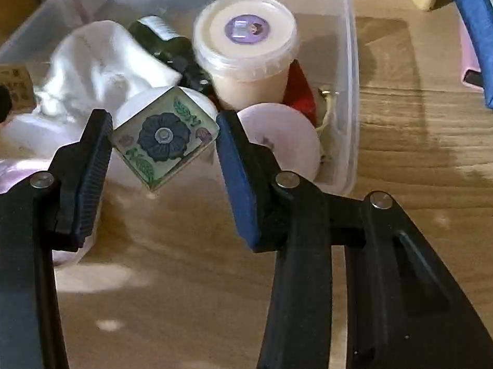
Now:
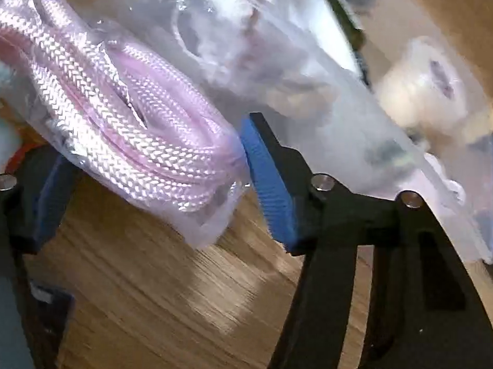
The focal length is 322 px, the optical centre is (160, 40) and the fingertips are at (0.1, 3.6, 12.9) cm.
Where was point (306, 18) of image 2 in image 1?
[118, 67]
